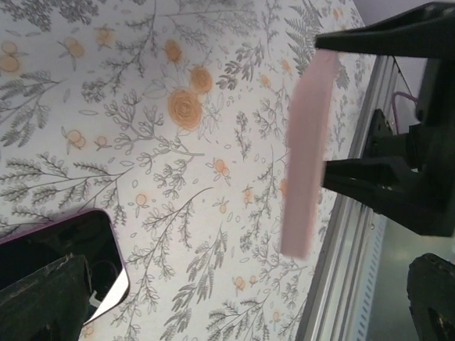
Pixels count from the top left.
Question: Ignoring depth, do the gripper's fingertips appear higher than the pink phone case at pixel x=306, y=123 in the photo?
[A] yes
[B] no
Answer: [B] no

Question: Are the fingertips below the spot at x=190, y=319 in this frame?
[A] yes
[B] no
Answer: [B] no

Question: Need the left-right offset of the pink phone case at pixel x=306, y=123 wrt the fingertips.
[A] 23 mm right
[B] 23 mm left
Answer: [A] 23 mm right

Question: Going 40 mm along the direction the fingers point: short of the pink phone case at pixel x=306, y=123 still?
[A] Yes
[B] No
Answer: [A] Yes

